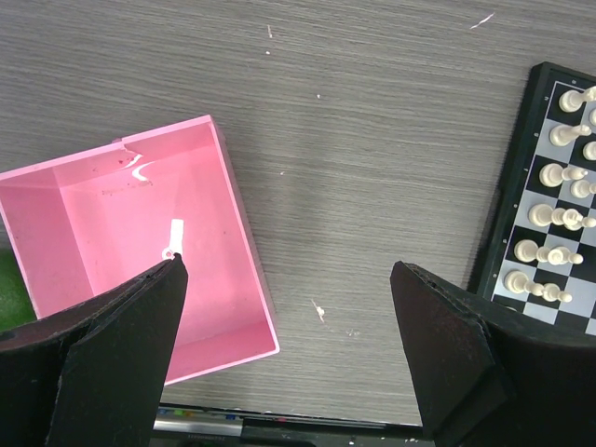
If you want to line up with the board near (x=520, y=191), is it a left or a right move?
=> Right.
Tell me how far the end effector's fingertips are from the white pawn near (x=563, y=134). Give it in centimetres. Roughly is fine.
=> 28 cm.
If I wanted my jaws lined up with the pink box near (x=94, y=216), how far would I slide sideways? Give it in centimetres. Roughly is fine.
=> Left by 17 cm.
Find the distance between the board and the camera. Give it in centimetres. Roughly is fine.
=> 31 cm.
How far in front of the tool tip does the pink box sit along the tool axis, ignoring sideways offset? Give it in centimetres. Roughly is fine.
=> 12 cm.
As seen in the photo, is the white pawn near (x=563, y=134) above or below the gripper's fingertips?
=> Above.
